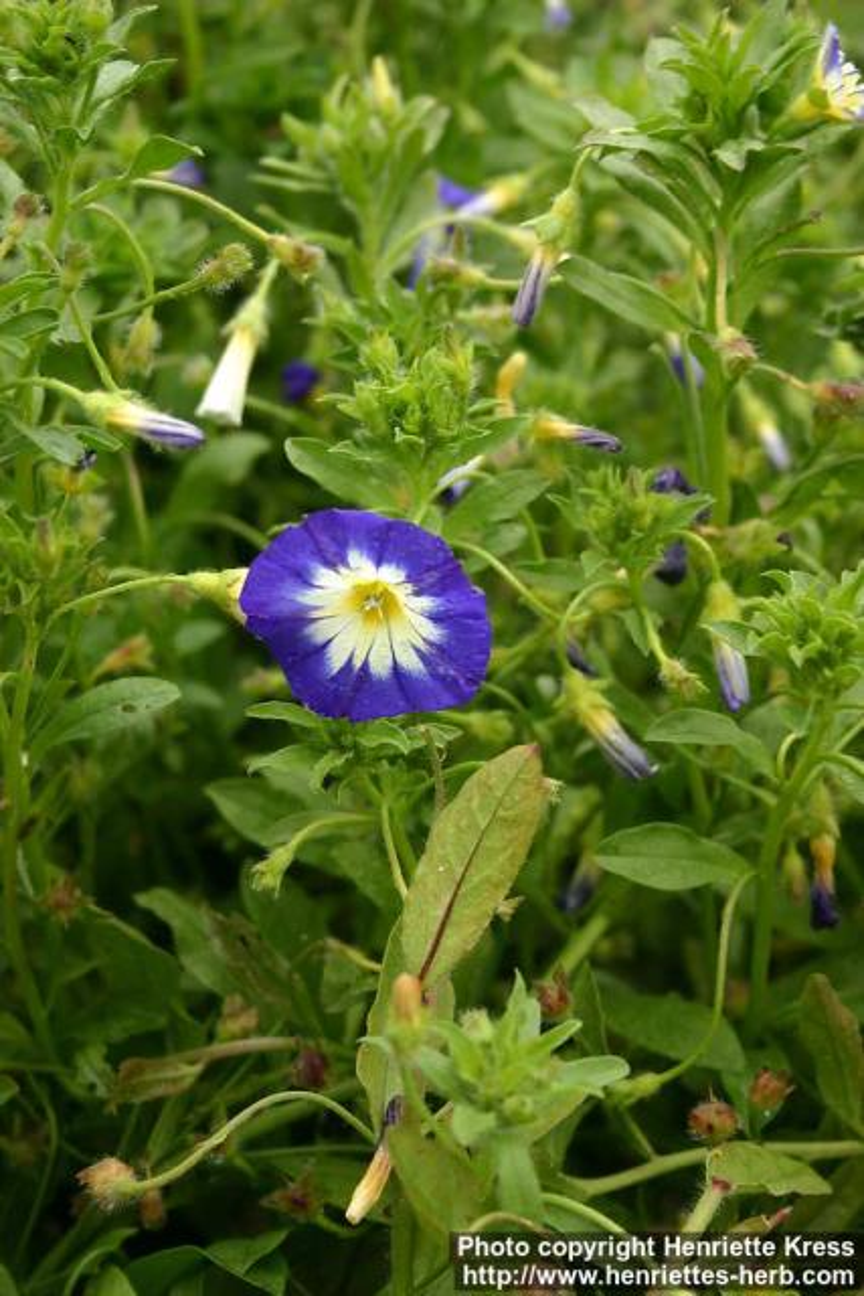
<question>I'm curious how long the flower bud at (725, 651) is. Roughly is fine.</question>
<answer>about 20 millimetres</answer>
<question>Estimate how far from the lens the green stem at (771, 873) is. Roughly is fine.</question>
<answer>about 404 millimetres</answer>
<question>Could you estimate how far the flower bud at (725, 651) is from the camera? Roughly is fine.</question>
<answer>about 399 millimetres</answer>
